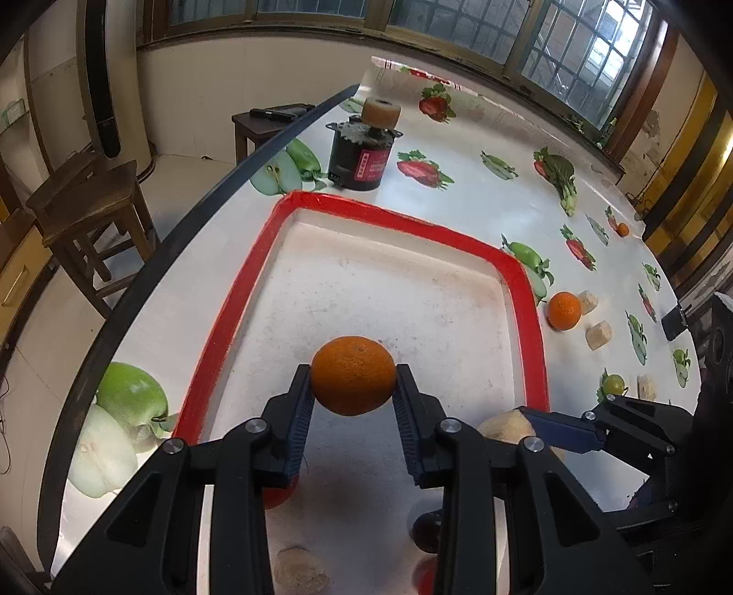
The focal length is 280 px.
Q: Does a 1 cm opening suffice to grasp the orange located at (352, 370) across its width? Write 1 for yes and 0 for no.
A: 0
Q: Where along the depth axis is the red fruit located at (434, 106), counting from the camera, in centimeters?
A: approximately 43.7 cm
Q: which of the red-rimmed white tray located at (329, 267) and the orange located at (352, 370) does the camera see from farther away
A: the red-rimmed white tray
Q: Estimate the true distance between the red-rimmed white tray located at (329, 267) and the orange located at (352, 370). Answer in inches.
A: approximately 4.4 in
